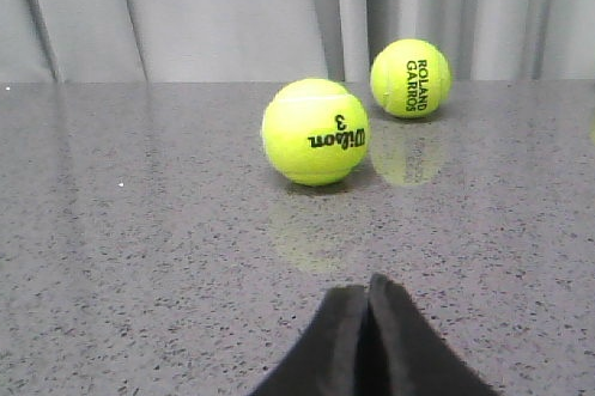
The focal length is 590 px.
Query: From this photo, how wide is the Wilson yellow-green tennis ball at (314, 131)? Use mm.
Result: 66 mm
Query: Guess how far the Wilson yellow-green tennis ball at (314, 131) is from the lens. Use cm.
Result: 34.6 cm
